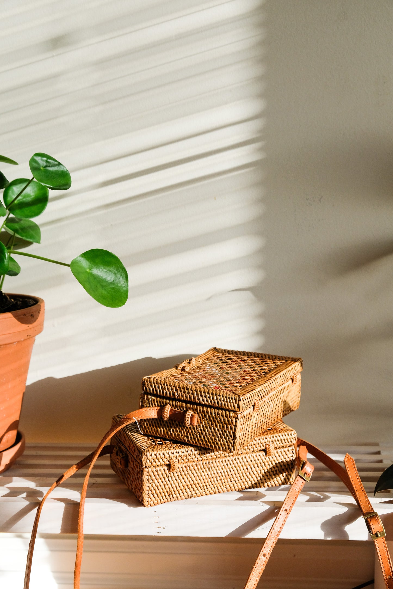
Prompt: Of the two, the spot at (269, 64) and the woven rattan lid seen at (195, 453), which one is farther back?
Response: The spot at (269, 64) is deeper.

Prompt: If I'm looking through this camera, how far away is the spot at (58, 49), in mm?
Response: Maybe 861 mm.

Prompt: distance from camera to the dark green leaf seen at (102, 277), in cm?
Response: Approximately 74 cm.

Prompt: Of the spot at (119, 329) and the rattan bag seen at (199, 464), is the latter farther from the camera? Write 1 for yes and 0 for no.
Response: 0

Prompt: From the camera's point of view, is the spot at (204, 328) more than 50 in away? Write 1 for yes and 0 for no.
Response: 0

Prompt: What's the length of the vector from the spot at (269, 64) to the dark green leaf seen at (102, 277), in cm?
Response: It comes to 35 cm.

